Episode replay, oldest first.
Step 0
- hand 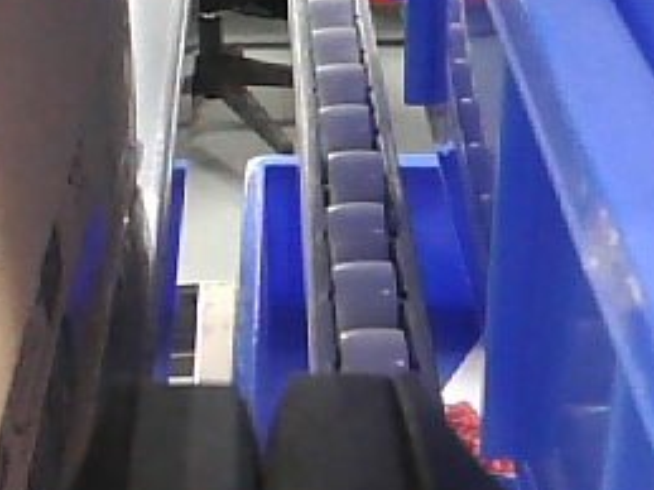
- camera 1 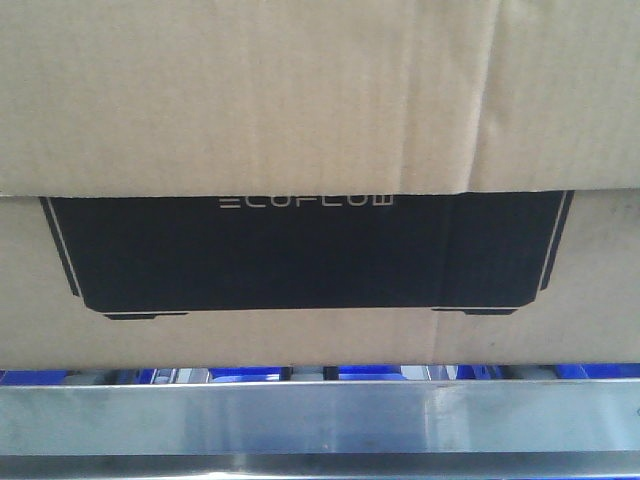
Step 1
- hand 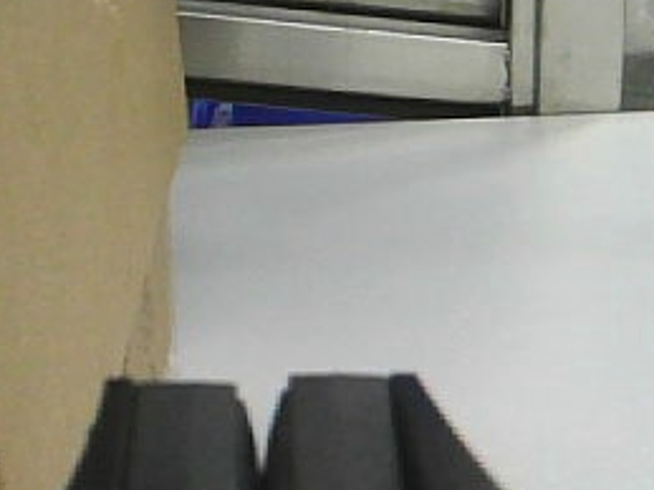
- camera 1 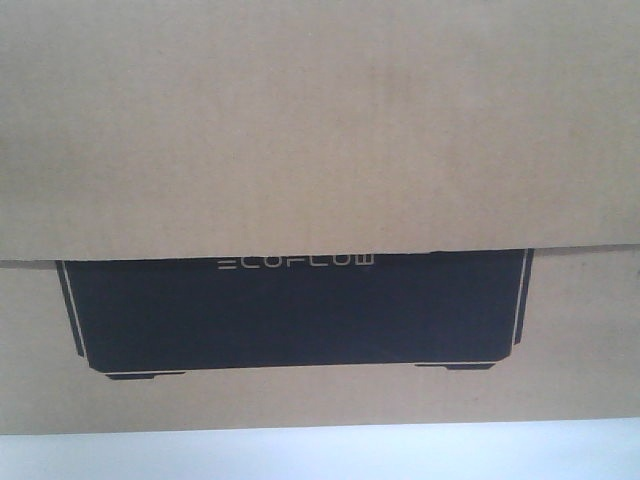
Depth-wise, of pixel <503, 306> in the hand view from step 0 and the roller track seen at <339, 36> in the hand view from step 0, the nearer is pixel <503, 306> in the hand view from step 0.
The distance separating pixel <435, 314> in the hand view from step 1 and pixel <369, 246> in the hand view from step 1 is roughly 7 centimetres.
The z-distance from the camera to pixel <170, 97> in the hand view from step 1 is 45 centimetres.
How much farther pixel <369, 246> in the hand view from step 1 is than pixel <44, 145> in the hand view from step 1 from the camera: 33 centimetres.
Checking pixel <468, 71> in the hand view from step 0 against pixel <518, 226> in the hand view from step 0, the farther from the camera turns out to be pixel <468, 71> in the hand view from step 0.
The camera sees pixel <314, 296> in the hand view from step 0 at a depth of 47 centimetres.
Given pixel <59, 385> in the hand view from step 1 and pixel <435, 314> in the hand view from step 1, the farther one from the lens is pixel <435, 314> in the hand view from step 1.
